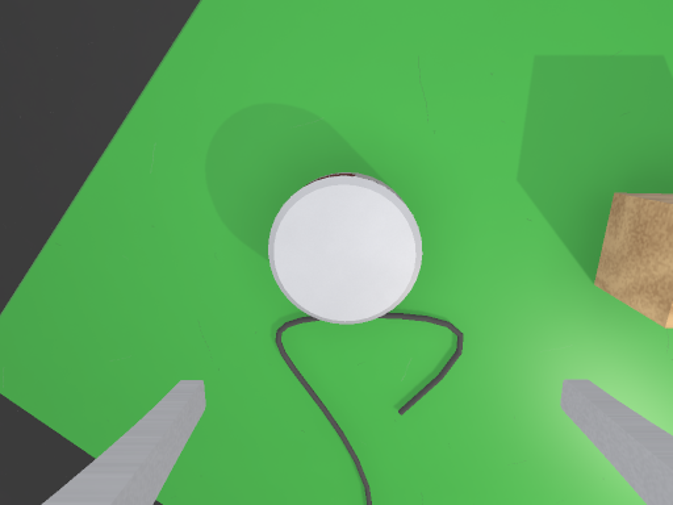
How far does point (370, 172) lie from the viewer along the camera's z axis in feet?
0.730

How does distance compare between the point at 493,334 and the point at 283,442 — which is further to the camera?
the point at 283,442

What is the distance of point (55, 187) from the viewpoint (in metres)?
0.903

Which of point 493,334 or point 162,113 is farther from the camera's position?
point 493,334

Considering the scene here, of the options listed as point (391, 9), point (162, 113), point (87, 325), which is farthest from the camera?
point (87, 325)

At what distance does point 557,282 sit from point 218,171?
0.727 ft

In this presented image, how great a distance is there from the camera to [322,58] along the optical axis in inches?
8.15

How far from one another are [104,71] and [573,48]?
93.7 centimetres

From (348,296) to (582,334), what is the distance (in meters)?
0.159

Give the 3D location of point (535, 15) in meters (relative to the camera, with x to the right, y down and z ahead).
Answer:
(0.104, -0.124, 0.194)

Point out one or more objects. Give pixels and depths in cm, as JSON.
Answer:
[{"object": "can", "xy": [345, 249], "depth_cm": 20.0}]

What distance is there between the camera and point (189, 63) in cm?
21.3

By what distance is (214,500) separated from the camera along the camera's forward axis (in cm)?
30.4

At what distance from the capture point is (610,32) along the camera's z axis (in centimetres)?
19.4

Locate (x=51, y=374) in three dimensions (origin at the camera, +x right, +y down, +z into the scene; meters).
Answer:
(-0.214, 0.091, 0.280)

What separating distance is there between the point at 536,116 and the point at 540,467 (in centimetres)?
24.5

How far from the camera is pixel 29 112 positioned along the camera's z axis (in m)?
0.857

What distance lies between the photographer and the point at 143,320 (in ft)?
0.858
